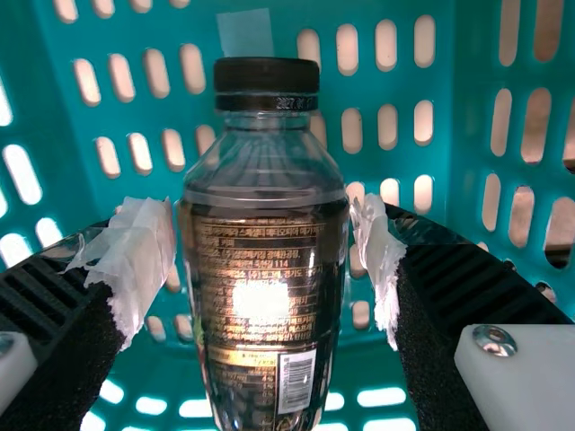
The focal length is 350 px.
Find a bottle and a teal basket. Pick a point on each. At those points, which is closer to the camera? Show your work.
Bottle: at (264, 208), depth ≈ 11.9 cm
Teal basket: at (86, 83), depth ≈ 17.2 cm
Compare the depths: 11.9 < 17.2
Closer: bottle
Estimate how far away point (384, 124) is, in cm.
17.7
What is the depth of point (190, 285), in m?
0.137
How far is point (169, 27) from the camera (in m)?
0.164
